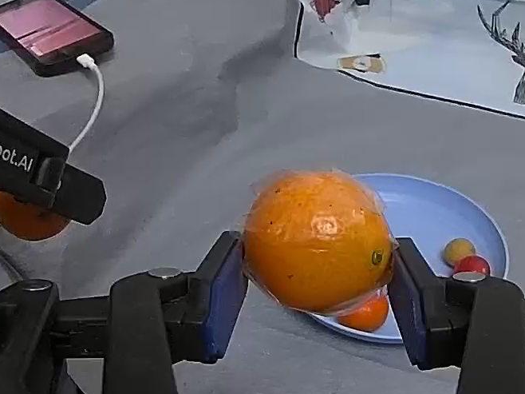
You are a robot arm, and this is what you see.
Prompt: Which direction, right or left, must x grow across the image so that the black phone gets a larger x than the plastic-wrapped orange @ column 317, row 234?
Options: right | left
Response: left

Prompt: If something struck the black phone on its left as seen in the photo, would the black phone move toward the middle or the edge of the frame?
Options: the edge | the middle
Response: the middle

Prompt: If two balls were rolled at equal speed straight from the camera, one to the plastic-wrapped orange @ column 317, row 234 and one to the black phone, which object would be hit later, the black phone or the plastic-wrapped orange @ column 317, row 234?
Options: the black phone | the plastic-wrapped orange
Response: the black phone

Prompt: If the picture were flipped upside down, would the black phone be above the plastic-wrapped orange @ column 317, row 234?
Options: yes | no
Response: no

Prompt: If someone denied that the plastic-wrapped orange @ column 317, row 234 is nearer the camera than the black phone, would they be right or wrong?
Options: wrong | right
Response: wrong

